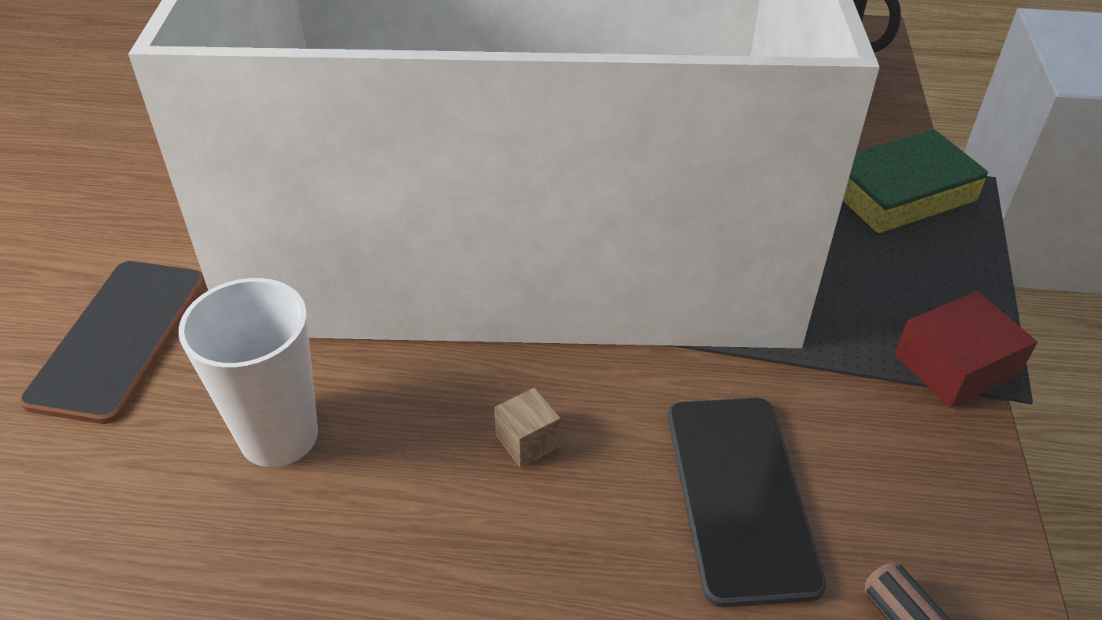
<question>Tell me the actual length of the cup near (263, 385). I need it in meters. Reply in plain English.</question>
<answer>At full length, the cup near (263, 385) measures close to 0.115 m.</answer>
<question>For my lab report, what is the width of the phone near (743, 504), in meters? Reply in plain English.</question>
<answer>A gripper closing on the phone near (743, 504) needs an opening of about 0.069 m.</answer>
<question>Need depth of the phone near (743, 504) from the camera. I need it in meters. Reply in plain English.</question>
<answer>The phone near (743, 504) is at a depth of 0.578 m.</answer>
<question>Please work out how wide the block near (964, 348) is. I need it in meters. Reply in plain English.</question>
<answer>From the image, the width of the block near (964, 348) is estimated at 0.066 m.</answer>
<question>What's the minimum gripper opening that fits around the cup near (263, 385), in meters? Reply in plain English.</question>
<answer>The real-world width of the cup near (263, 385) is close to 0.063 m.</answer>
